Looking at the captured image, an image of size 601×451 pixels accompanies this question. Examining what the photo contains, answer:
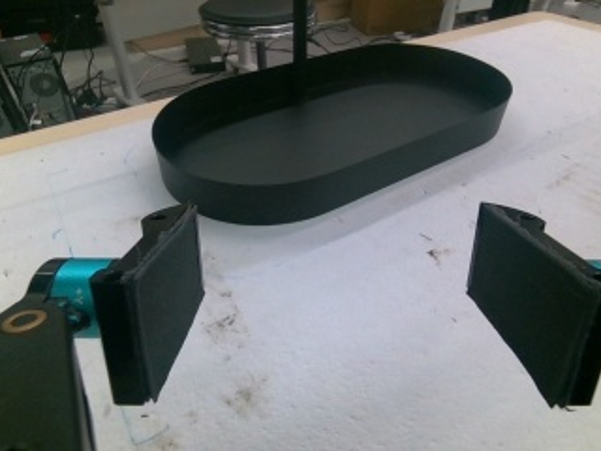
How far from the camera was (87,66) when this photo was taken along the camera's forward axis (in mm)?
2073

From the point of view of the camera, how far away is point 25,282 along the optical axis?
21.3cm

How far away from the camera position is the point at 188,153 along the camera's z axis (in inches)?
12.08

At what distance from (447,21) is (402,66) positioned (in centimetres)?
197.7

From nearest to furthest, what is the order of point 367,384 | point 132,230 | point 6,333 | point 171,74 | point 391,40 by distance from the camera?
point 6,333
point 367,384
point 132,230
point 171,74
point 391,40

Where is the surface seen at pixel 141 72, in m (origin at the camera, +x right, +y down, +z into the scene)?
(-0.793, -0.766, 2.031)

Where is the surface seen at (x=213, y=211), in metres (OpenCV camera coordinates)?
(-0.052, -0.008, 0.245)

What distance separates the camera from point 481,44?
501mm

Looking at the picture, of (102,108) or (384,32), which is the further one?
(384,32)

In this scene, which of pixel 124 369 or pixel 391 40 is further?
pixel 391 40

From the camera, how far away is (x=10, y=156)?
12.04 inches

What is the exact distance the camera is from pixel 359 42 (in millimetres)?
2390

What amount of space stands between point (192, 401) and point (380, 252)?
0.124 m

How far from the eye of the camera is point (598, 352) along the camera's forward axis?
0.071 m

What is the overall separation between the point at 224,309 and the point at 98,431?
0.071m

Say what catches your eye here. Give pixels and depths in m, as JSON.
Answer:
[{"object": "thin black upright post", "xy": [301, 36], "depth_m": 0.335}, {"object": "black oval tray", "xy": [466, 104], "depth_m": 0.369}]

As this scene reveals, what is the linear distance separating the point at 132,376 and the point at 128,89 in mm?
1821

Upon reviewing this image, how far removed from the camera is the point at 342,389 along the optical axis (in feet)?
0.558
